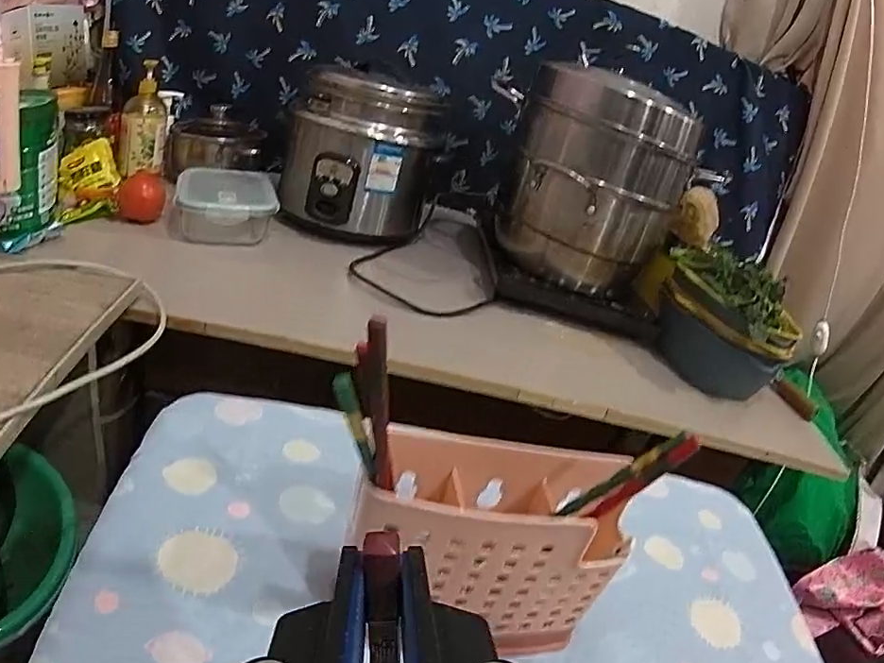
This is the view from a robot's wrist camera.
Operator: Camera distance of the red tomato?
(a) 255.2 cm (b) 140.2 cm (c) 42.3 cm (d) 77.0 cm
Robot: d
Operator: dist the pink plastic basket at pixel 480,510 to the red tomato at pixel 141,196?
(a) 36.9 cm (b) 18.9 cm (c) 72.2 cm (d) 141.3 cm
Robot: c
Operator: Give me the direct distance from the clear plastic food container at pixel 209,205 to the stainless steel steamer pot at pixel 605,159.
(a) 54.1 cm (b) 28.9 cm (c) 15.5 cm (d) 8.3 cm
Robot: a
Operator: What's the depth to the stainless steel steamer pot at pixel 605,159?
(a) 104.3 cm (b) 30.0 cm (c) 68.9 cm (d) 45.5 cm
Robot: c
